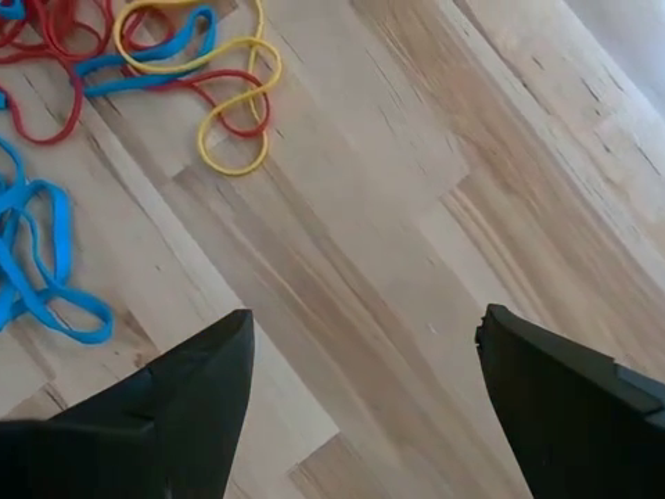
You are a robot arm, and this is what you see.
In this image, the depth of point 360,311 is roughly 21.5 cm.
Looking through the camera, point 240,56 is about 22.2 cm away.
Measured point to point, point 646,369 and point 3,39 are 35.2 cm apart.
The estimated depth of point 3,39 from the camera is 21.6 cm.
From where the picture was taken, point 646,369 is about 21.8 cm away.
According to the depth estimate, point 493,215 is 22.1 cm from the camera.
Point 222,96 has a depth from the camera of 22.1 cm.
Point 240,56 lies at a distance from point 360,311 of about 13.9 cm.
